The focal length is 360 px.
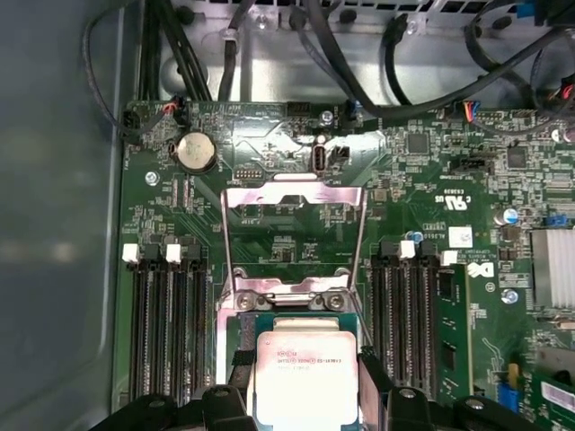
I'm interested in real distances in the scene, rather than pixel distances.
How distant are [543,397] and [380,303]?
0.082 meters

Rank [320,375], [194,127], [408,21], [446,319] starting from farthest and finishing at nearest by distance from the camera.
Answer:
[408,21]
[194,127]
[446,319]
[320,375]

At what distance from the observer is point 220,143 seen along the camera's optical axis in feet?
0.640

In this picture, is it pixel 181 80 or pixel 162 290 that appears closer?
pixel 162 290

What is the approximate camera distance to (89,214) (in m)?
0.162

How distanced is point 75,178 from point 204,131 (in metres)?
0.070

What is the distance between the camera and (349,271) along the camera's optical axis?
0.184m

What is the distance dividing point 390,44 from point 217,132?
0.117 meters

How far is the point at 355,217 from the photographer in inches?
7.65

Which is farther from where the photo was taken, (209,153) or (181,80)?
(181,80)

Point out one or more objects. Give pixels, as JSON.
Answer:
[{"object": "cpu cover", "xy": [294, 193]}]

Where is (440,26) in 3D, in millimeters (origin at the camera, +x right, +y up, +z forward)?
(98, 122, 223)

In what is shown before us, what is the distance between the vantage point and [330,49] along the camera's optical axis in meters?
0.147

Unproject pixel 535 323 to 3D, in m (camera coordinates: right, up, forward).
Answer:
(0.137, -0.057, 0.193)

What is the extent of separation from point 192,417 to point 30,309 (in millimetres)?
70

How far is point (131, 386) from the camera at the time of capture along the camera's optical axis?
0.584ft

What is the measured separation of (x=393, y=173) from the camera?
7.81 inches

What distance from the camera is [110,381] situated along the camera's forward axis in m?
0.180
